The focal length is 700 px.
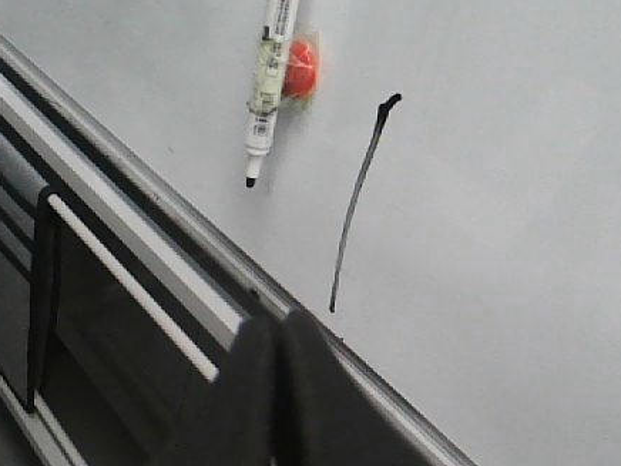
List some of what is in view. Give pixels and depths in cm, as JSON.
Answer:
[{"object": "marker", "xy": [274, 43], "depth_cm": 32.4}, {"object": "stroke", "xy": [356, 197], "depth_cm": 34.2}]

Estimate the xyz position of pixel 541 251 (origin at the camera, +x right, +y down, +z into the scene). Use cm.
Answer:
(9.0, 0.7, 27.9)

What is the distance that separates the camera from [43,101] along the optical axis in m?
0.572

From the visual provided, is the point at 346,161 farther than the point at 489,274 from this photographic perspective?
Yes

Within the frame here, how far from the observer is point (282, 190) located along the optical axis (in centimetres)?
37.9

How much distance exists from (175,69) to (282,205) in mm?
115

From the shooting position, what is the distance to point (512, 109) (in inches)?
10.67

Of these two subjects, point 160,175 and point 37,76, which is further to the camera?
point 37,76

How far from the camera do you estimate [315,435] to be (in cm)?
7.9

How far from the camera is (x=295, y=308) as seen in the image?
0.398 metres

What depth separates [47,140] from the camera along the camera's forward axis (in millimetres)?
563

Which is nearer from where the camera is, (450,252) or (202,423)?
(202,423)

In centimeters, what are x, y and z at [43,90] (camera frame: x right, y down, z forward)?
(-21.3, -11.3, 54.3)

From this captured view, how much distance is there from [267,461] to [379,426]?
0.044 ft

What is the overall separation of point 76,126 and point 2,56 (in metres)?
0.122

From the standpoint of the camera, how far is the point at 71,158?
0.549 meters

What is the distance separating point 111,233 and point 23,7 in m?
0.194

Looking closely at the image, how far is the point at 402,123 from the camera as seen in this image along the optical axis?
310 millimetres
